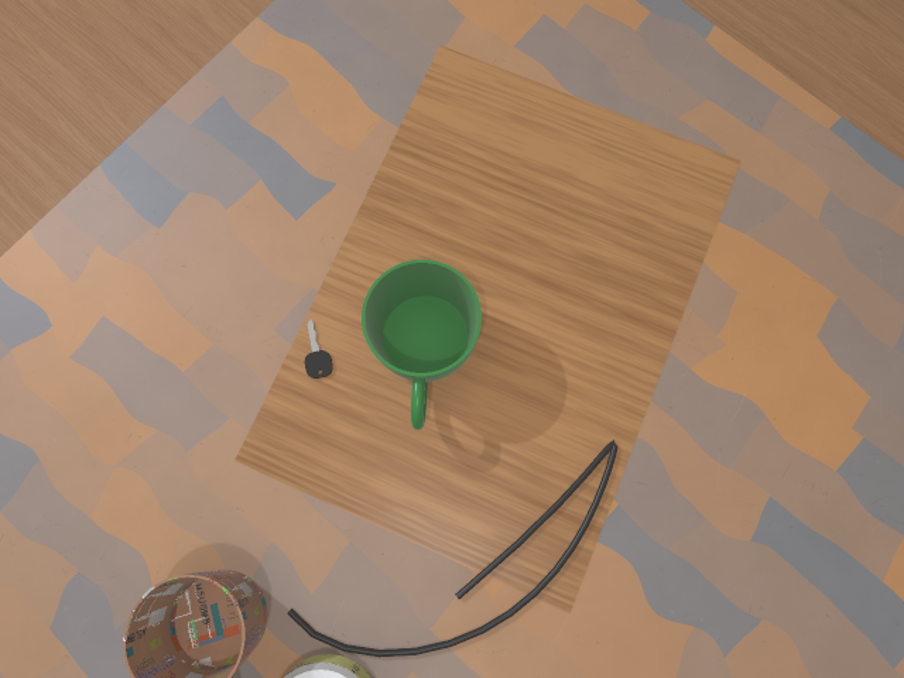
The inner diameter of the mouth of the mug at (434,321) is 87 mm.
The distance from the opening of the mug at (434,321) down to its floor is 71 mm.
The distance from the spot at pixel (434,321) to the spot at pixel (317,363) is 107 mm.
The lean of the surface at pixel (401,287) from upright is 6°.
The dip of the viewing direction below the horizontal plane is 78°.
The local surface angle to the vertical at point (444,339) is 90°.
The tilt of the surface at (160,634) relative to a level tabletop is 86°.
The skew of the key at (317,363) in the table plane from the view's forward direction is 11°.
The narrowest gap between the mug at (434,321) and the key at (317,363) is 43 mm.
